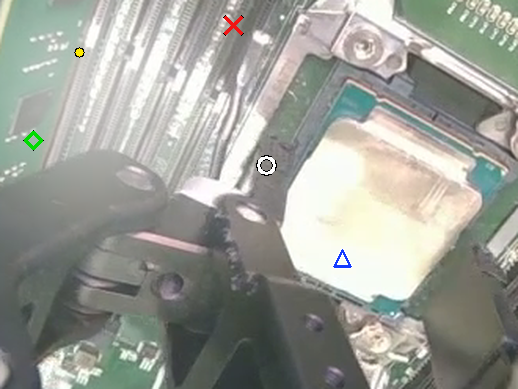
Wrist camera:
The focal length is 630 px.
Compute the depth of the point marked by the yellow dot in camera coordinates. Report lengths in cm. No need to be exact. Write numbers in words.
fifteen centimetres

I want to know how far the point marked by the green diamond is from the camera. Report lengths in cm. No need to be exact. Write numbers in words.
fifteen centimetres

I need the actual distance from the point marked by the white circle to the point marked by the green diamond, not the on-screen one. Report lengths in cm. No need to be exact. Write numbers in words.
five centimetres

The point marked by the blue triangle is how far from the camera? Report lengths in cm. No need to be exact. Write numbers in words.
sixteen centimetres

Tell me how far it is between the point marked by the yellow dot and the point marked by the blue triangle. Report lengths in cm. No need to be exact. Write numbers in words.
eight centimetres

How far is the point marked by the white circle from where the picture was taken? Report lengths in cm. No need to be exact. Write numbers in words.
fifteen centimetres

